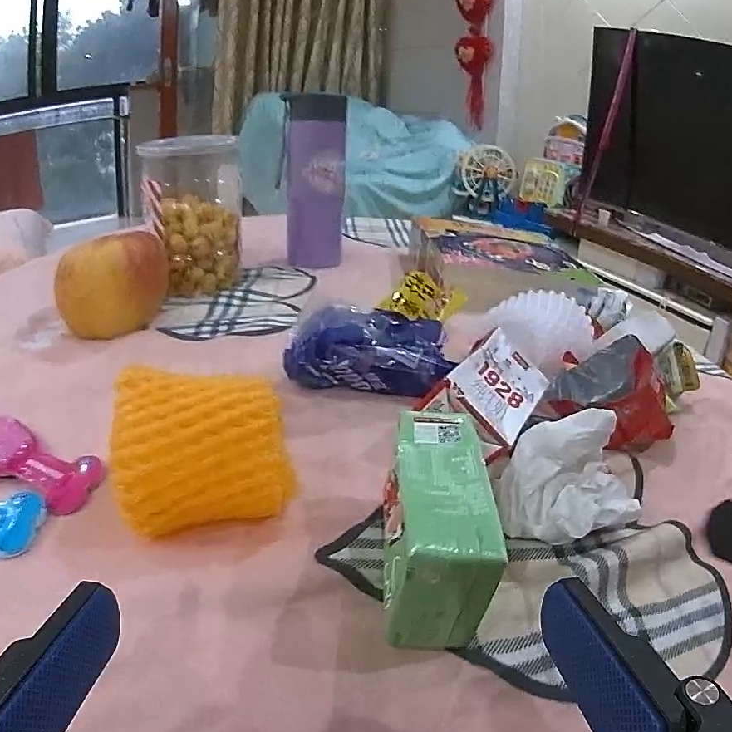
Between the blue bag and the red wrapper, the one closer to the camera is the red wrapper.
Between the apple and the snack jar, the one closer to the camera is the apple.
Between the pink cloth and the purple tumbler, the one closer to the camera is the pink cloth.
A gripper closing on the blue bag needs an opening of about 49 millimeters.
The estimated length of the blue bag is 94 millimeters.
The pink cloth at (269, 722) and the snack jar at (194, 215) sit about 417 millimeters from each other.
